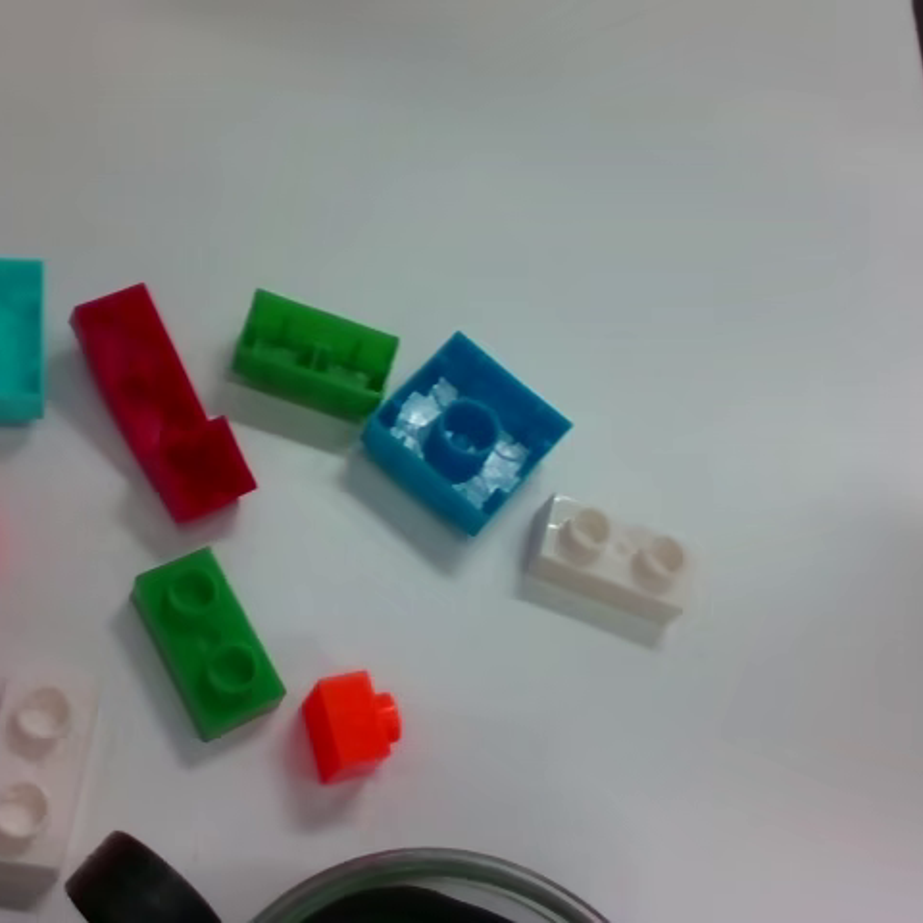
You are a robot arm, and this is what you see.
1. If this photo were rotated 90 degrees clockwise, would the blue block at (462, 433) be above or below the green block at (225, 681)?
below
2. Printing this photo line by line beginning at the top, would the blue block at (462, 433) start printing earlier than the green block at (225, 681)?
yes
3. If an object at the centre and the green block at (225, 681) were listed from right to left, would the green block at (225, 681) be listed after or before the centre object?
after
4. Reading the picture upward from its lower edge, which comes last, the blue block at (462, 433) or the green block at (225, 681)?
the blue block
